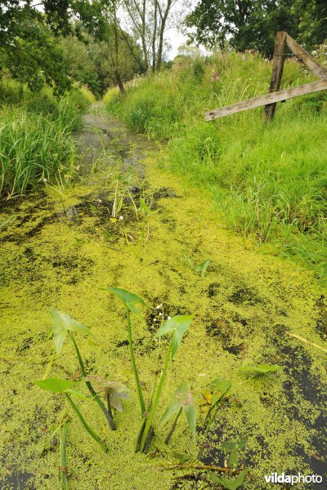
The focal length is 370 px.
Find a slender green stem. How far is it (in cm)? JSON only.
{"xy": [155, 398], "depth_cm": 102.1}
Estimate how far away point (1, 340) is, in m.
1.427
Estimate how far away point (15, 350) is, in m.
1.382
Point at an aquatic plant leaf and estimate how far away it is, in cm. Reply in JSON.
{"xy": [183, 404], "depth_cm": 95.3}
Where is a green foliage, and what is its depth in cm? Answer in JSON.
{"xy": [134, 309], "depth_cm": 100.3}
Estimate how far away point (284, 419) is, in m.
1.165
